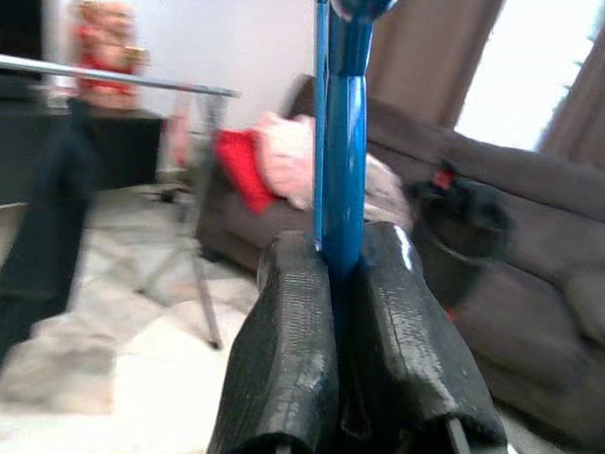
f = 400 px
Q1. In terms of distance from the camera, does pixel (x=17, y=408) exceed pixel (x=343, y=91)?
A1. yes

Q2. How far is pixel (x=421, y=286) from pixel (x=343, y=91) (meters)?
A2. 0.038m

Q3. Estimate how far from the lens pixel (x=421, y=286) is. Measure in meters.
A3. 0.070m

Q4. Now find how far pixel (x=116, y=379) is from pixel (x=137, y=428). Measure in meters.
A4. 0.180m

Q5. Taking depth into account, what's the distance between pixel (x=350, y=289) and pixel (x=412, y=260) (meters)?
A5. 0.013m

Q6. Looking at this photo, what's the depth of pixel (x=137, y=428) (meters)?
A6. 1.022m

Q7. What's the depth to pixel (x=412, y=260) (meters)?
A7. 0.078m

